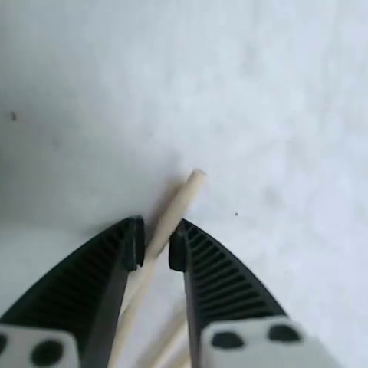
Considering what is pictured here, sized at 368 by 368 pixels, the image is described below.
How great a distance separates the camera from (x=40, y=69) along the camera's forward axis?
9.9cm

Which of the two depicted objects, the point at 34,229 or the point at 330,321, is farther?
the point at 330,321

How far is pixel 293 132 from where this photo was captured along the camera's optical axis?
0.395ft

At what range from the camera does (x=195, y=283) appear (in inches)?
3.85

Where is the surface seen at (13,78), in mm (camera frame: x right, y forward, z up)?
(-50, 99, 31)

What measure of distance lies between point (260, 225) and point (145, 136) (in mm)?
59

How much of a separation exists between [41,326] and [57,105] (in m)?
0.062

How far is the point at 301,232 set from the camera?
0.141 metres

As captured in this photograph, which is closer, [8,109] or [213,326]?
[213,326]

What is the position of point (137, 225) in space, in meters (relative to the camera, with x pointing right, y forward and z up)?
(-0.017, 0.123, -0.015)

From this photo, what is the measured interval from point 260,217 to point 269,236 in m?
0.011

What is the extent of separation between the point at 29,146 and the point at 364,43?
109 mm

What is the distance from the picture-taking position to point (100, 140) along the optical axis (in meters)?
0.111

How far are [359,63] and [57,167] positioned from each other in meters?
0.102

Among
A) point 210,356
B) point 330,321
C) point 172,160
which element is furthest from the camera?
point 330,321

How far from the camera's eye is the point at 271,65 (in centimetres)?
10.9

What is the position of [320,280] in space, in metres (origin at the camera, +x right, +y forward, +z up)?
(0.059, 0.154, -0.042)

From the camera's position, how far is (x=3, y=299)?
5.48 inches

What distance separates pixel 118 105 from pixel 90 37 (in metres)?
0.020

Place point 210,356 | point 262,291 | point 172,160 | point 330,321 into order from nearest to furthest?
point 210,356, point 262,291, point 172,160, point 330,321

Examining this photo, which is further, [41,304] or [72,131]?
[72,131]

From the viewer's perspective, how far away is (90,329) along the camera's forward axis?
3.15 inches

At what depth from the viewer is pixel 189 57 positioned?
0.105 metres
